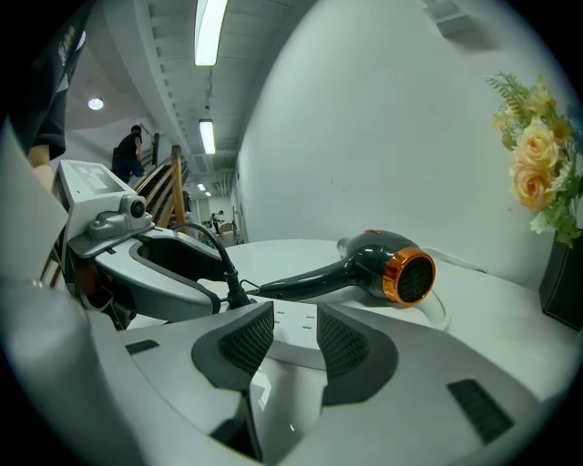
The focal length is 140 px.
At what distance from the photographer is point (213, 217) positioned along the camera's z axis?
13.212 feet

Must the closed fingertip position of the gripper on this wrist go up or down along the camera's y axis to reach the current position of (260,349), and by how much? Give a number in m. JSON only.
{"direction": "down", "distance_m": 0.027}

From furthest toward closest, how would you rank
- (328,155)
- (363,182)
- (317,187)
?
1. (317,187)
2. (328,155)
3. (363,182)

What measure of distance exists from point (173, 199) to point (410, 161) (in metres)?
3.250

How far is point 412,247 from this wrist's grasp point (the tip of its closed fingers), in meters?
0.135

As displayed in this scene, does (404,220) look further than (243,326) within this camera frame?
Yes

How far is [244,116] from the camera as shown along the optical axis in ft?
6.470

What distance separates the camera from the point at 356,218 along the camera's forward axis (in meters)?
0.450

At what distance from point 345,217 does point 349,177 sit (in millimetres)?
146

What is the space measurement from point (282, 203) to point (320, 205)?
1.522 ft

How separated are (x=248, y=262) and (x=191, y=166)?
4.381 meters

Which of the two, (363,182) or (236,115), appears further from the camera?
(236,115)

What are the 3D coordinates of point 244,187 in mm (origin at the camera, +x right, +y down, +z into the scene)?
(-982, -956, 2617)

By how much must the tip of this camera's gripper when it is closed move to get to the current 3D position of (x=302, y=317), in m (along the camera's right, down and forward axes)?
(0.017, 0.029, 0.018)

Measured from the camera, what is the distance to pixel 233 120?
6.837ft

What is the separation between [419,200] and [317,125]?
53.0 centimetres

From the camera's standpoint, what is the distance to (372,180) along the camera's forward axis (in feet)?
1.217

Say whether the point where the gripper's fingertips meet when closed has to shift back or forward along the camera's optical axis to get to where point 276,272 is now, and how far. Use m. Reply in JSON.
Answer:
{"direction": "forward", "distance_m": 0.202}

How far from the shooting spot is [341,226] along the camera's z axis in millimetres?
524

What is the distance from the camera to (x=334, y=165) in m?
0.495

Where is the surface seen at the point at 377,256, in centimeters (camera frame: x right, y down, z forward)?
(9.4, 2.5, 13.9)

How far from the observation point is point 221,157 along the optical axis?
319.7cm

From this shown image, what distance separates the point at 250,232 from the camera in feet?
8.488

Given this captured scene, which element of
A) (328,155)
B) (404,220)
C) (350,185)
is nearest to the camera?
(404,220)

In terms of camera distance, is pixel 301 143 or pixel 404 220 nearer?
pixel 404 220

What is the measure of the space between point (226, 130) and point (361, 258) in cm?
344.5

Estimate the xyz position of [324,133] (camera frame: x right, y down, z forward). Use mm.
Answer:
(134, -429, 501)
